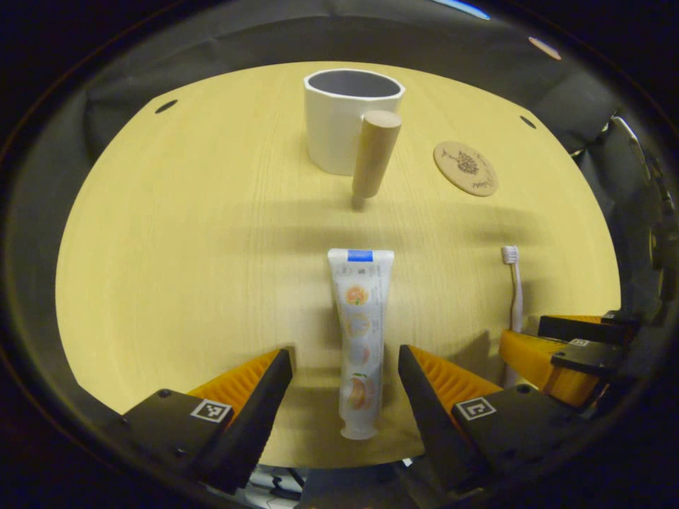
Seen from the camera, the light wooden tabletop seen at 176,232 lies at a depth of 20 cm.
Seen from the camera, the round cork coaster seen at 466,167 lies at a depth of 25 cm.
Seen from the camera, the spot at 506,324 lies at a depth of 18 cm.
Seen from the camera, the spot at 416,201 lies at a depth of 22 cm.
Seen from the camera, the spot at 192,300 lies at a depth of 17 cm.
